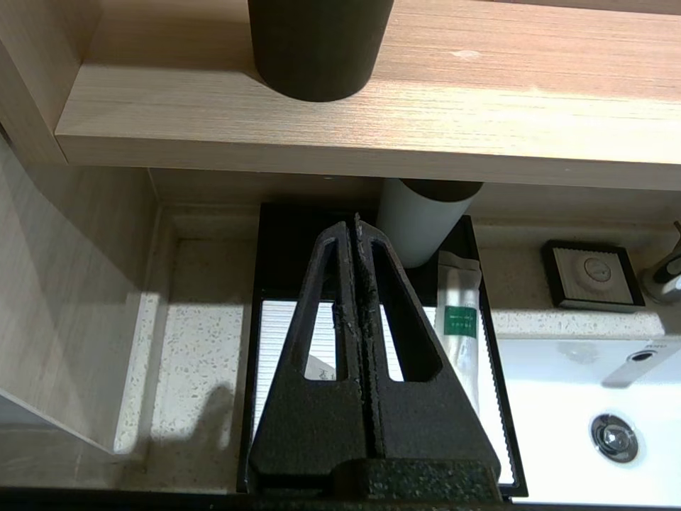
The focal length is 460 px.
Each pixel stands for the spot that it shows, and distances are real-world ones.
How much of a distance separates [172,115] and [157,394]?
0.984 ft

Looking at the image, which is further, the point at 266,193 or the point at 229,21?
the point at 266,193

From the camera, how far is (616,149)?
0.741 feet

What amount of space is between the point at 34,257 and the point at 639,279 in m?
0.588

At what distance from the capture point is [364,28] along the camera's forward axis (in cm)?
19.1

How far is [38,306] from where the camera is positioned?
223 mm

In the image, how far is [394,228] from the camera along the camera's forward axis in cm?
40.1

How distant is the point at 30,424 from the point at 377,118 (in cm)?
23.9

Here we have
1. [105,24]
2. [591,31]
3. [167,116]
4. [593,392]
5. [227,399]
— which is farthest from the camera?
[593,392]

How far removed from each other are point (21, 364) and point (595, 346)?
53.8 cm

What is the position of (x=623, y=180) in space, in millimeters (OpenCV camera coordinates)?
(137, -36, 231)

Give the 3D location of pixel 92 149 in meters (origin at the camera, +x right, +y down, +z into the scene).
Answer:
(-0.107, -0.046, 0.191)

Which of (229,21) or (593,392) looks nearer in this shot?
(229,21)

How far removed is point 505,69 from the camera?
250 millimetres

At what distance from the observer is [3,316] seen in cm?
19.2

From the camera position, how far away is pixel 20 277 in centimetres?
20.4

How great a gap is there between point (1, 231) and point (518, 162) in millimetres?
232

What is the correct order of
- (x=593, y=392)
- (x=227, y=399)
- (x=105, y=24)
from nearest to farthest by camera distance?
(x=105, y=24)
(x=227, y=399)
(x=593, y=392)

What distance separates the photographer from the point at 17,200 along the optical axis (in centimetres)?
20.1

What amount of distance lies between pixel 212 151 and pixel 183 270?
0.312 meters

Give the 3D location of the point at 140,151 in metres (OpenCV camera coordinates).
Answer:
(-0.086, -0.045, 0.193)

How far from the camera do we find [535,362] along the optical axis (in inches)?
21.32

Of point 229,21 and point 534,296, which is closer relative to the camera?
point 229,21
